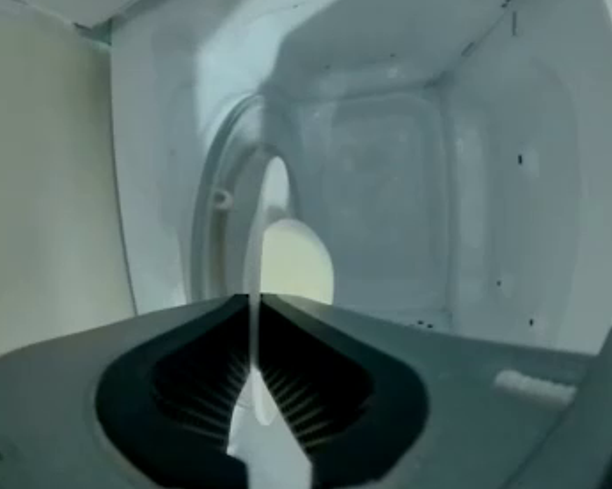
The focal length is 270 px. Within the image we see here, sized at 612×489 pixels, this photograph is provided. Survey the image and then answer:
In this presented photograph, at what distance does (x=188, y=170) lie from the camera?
0.115 meters

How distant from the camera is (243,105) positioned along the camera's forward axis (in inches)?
6.21

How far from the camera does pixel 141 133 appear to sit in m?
0.094

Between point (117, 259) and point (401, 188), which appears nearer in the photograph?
point (117, 259)

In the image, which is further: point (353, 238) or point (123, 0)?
point (353, 238)

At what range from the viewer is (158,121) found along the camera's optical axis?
0.092 meters

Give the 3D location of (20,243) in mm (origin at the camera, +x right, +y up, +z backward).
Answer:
(-117, -9, -77)

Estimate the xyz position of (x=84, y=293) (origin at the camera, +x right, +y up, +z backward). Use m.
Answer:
(-0.108, -0.032, -0.111)

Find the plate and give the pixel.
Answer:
(275, 197)

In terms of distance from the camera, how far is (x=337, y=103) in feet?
0.972

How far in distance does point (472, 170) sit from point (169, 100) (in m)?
0.280

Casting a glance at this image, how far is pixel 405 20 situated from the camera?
0.445 ft

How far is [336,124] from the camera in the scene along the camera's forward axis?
31.1cm

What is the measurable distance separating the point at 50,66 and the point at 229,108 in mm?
104

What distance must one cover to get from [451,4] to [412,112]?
0.185 metres

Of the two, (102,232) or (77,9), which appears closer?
(77,9)

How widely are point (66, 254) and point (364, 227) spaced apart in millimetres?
310

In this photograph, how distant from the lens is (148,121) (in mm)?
91

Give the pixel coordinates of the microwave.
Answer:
(458, 144)
